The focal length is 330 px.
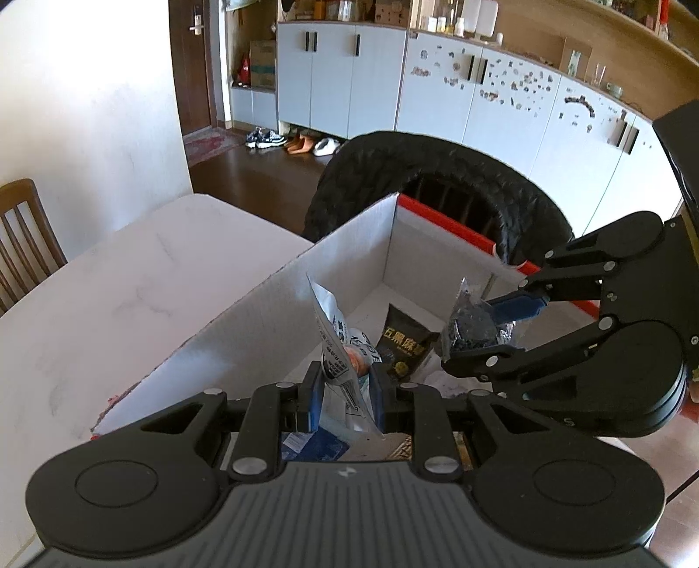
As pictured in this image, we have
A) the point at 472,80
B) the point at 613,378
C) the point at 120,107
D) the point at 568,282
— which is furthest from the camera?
the point at 472,80

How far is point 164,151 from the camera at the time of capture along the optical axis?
943 mm

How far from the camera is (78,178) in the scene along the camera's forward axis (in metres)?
0.711

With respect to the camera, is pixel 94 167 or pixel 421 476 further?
pixel 94 167

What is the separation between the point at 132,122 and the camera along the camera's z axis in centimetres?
77.8

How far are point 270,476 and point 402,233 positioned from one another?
9.68 inches

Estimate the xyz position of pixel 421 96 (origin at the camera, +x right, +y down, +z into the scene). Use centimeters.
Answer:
(39.4, -106.0, 151.0)

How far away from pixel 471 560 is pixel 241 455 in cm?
5.0

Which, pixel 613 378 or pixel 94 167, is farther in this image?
pixel 94 167

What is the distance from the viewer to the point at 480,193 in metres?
0.462

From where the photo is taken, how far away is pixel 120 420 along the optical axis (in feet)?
0.426

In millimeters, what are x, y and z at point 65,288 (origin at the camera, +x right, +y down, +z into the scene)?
(-365, -7, 307)

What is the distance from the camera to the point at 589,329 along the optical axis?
111 millimetres

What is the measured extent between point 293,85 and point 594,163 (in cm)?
191.7

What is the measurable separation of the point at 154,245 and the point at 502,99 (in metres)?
1.617

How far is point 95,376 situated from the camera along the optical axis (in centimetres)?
24.2

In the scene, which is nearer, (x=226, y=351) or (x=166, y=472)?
(x=166, y=472)

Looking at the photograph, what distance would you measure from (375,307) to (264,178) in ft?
6.222

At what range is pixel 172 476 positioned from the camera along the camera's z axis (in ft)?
0.169

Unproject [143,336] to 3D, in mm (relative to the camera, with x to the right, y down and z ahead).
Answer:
(-204, 42, 280)

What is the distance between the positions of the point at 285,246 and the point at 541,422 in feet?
1.140

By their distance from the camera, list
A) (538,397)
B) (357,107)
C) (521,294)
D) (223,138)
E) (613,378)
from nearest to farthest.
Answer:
(613,378), (538,397), (521,294), (357,107), (223,138)

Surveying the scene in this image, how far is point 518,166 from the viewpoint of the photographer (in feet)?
4.729
